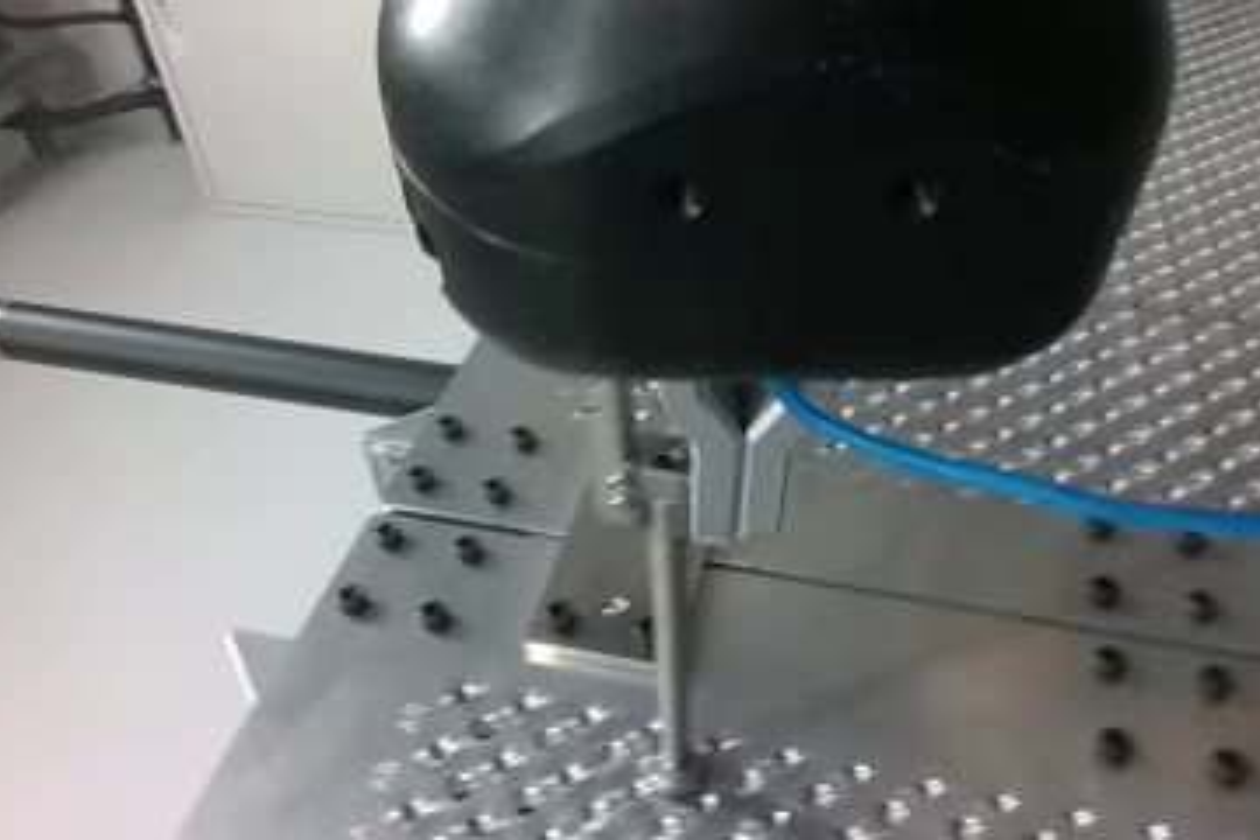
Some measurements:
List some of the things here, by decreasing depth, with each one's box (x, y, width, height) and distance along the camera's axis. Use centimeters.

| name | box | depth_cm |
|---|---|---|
| white cabinet | [140, 0, 266, 228] | 168.6 |
| black screw | [452, 536, 34, 31] | 37.1 |
| black screw | [336, 584, 38, 36] | 35.6 |
| black screw | [416, 602, 39, 32] | 35.0 |
| black screw | [1088, 574, 36, 35] | 35.0 |
| black screw | [542, 598, 36, 39] | 34.7 |
| black screw | [1186, 592, 36, 34] | 34.4 |
| black screw | [1092, 648, 38, 34] | 32.9 |
| black screw | [1197, 665, 39, 39] | 32.3 |
| black screw | [1096, 728, 42, 42] | 30.8 |
| black screw | [1208, 749, 45, 42] | 30.2 |
| metal rod | [648, 500, 48, 294] | 23.5 |

